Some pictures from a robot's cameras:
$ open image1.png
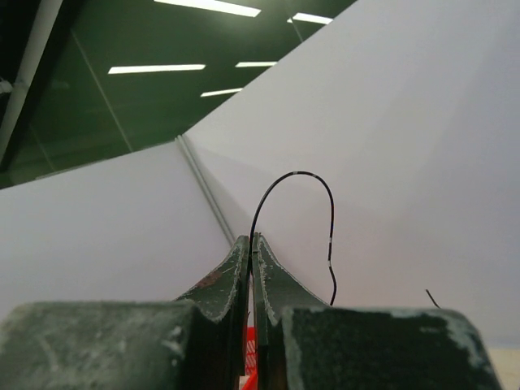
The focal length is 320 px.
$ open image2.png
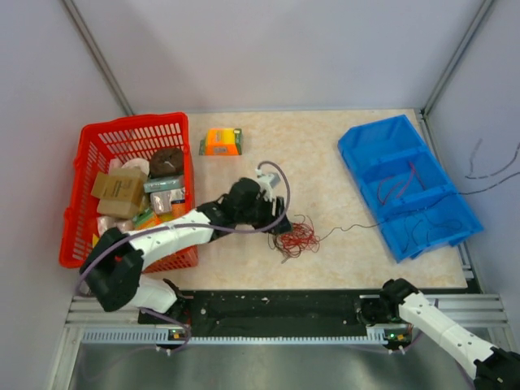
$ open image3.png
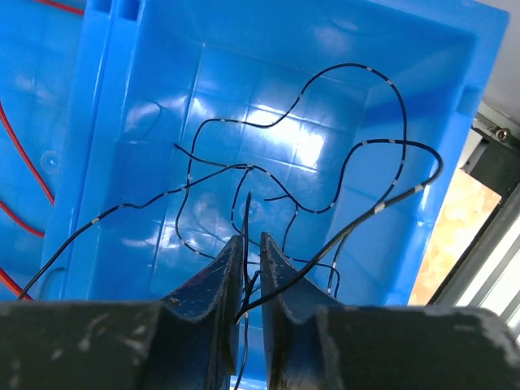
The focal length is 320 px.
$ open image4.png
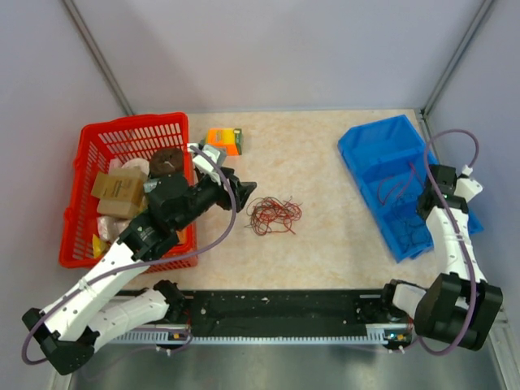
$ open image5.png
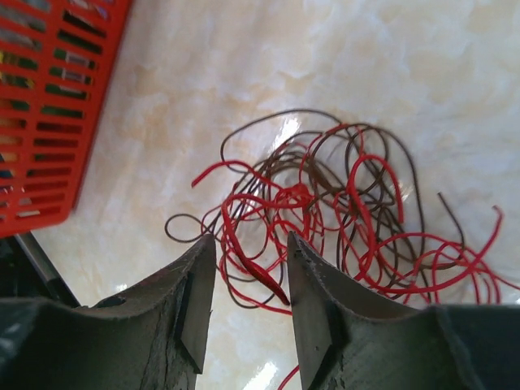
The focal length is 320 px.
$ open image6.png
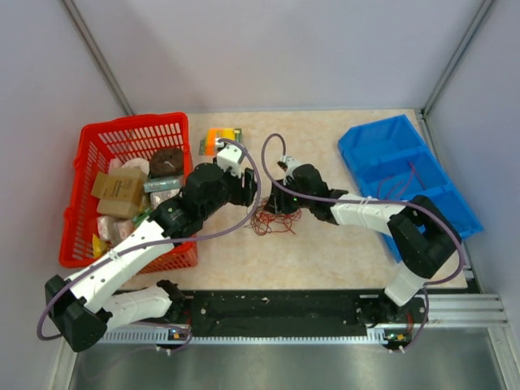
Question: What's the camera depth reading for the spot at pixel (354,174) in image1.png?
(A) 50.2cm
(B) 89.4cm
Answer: B

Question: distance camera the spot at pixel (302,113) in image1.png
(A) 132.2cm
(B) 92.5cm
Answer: B

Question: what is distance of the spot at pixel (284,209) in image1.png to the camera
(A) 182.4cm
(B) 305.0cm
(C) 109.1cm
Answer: C

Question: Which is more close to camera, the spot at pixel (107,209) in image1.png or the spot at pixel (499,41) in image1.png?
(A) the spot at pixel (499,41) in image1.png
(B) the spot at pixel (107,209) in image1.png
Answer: A

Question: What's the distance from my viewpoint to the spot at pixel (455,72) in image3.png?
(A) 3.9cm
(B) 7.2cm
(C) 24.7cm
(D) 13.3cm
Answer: D

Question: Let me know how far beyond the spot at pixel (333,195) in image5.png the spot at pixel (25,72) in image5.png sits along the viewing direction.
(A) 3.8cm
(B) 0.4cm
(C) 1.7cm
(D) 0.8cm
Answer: A

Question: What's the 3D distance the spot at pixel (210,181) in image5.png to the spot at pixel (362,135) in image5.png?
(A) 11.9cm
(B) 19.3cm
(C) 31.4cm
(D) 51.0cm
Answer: A

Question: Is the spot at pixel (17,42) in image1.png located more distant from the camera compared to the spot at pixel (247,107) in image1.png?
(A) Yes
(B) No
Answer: A

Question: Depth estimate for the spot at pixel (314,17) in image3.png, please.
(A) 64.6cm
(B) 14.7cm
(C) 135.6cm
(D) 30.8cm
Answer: B

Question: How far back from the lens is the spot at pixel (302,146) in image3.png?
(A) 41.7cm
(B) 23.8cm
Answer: B

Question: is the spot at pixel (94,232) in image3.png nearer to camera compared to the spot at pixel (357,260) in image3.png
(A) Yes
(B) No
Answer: A

